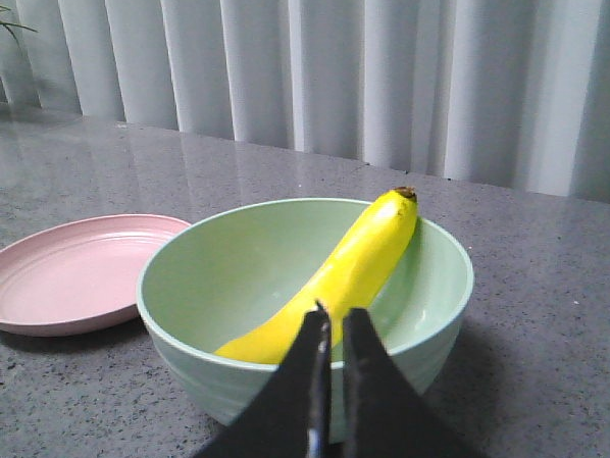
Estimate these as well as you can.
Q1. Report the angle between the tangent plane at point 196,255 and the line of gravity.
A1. 22°.

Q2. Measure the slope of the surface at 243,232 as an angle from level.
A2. 68°.

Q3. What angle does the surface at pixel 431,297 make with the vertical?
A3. 23°.

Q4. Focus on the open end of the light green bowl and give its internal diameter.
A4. 18 centimeters.

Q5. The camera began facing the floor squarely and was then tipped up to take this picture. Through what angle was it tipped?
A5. 65°.

